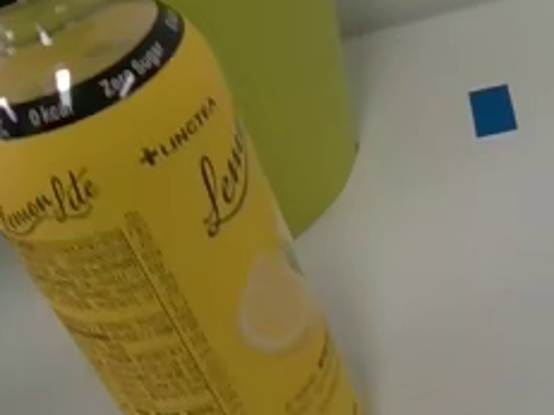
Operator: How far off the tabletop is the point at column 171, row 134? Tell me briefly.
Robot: Relative to the tabletop, the height of the point at column 171, row 134 is 0.152 m.
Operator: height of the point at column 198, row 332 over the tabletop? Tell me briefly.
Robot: Measured up from the tabletop, the point at column 198, row 332 is at 0.102 m.
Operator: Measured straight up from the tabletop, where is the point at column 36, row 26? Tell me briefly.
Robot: The point at column 36, row 26 is 0.179 m above the tabletop.
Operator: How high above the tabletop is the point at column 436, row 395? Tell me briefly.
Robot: The point at column 436, row 395 is 0.000 m above the tabletop.
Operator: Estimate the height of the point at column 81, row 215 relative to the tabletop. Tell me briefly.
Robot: The point at column 81, row 215 is 0.144 m above the tabletop.
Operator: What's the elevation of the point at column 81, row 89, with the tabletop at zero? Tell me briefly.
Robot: The point at column 81, row 89 is 0.167 m above the tabletop.
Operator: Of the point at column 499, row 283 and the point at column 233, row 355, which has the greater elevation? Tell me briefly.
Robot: The one that's higher is the point at column 233, row 355.
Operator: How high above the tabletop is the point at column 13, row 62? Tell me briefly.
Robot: Relative to the tabletop, the height of the point at column 13, row 62 is 0.174 m.
